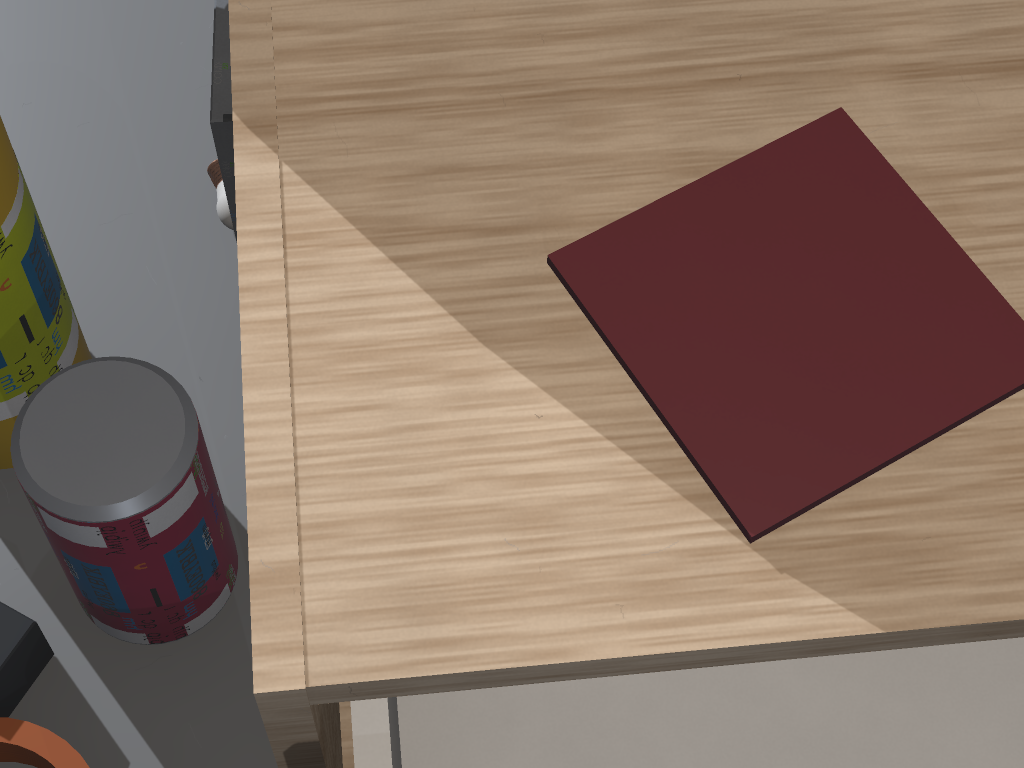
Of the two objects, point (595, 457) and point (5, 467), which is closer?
point (595, 457)

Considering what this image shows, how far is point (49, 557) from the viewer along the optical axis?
2.571ft

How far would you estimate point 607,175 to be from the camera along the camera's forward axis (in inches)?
17.49

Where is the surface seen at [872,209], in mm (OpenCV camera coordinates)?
(82, -40, 436)

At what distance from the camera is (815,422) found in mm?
409

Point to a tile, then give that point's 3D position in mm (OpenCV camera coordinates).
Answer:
(796, 320), at (62, -14, 421)

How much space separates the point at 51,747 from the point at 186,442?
138 mm

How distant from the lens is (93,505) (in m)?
0.660

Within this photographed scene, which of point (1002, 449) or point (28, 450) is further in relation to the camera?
point (28, 450)

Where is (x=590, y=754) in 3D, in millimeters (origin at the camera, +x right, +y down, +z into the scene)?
(20, 95, 492)

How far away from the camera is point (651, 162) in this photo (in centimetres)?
44.6

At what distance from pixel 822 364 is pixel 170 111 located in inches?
21.42

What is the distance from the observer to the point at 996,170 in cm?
44.5

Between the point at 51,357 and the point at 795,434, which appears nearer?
the point at 795,434

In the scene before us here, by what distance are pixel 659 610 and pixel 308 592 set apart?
72 millimetres

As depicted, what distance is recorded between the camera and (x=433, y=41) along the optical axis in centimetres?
46.4

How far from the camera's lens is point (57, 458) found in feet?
2.194

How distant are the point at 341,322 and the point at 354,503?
4.5cm
